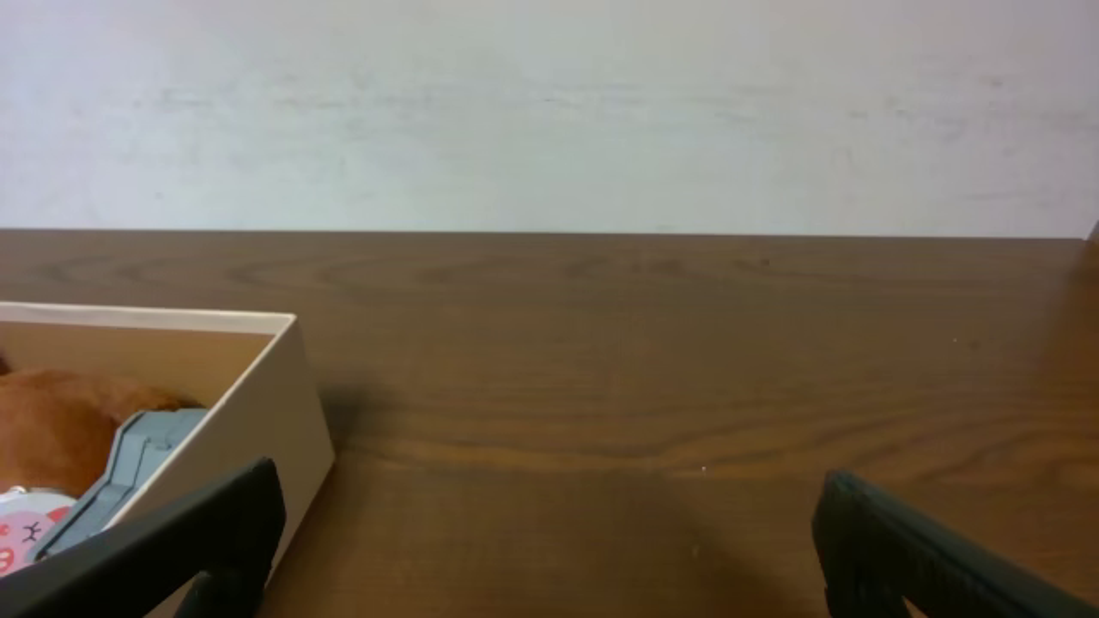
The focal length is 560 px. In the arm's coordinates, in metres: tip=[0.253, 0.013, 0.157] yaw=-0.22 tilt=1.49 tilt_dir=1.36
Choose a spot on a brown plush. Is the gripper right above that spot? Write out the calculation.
Brown plush: pixel (66, 409)
Spot straight below the gripper: below the image
Gap right in the image: about -0.216 m
Gap up in the image: about 0.123 m
Image right, in the arm's axes = (cos(yaw), sin(yaw)) = (cos(-0.22), sin(-0.22)) = (0.976, -0.218)
Image up, in the arm's axes = (-sin(yaw), cos(yaw)) = (0.218, 0.976)
Move = gap right * image right + gap up * image up = -0.216 * (0.976, -0.218) + 0.123 * (0.218, 0.976) = (-0.184, 0.167) m
New position = tip + move = (0.253, 0.013) + (-0.184, 0.167) = (0.069, 0.180) m
Length of the move = sqrt((-0.184)^2 + 0.167^2) = 0.248 m
Lined up (within 0.02 m)? 0.248 >= 0.02, so no
